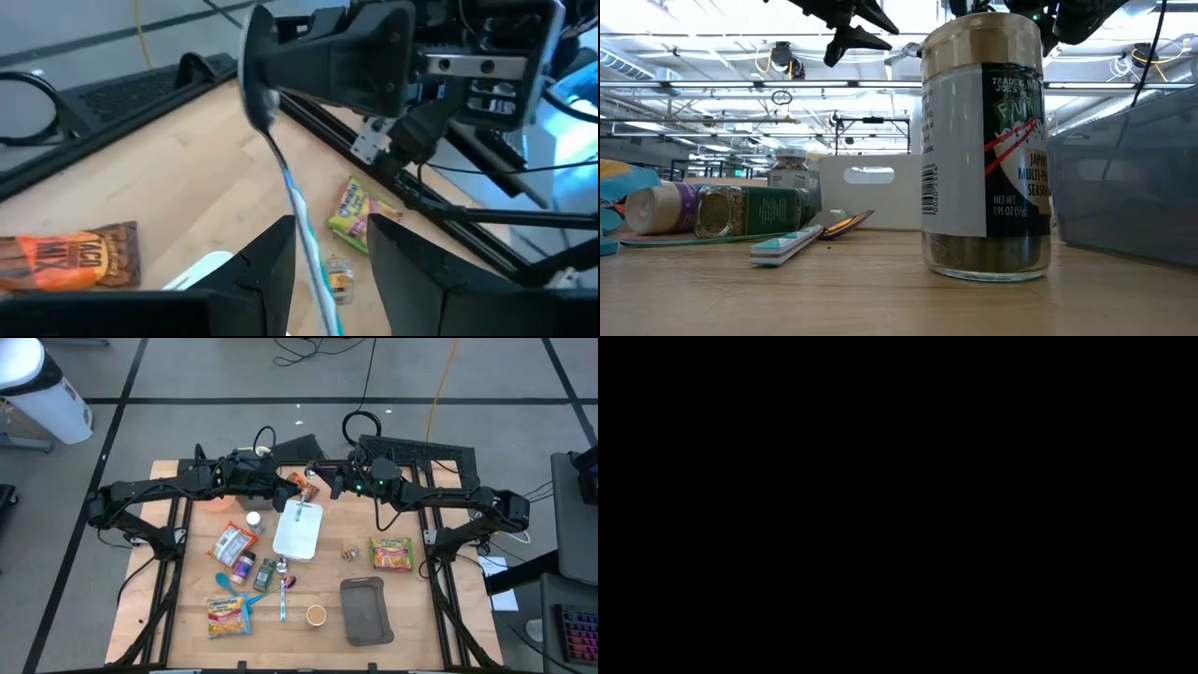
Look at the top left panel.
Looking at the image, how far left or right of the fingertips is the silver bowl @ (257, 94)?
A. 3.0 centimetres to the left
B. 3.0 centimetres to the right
A. 3.0 centimetres to the left
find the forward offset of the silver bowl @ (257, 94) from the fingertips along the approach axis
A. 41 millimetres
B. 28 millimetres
A. 41 millimetres
